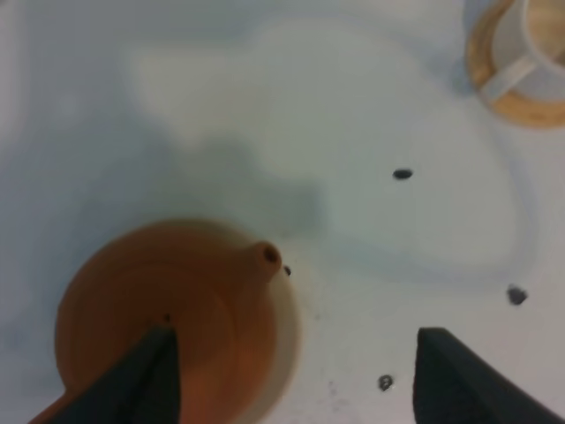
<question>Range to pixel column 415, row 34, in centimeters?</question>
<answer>Somewhere near 27.8 centimeters.</answer>
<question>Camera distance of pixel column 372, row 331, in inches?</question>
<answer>Somewhere near 10.1 inches.</answer>
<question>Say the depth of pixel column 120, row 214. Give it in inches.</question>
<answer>About 10.4 inches from the camera.</answer>
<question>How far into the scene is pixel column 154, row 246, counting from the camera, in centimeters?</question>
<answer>Close to 22.4 centimeters.</answer>
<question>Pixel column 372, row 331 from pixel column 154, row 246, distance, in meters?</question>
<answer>It comes to 0.110 meters.</answer>
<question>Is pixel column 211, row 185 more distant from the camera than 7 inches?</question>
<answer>yep</answer>
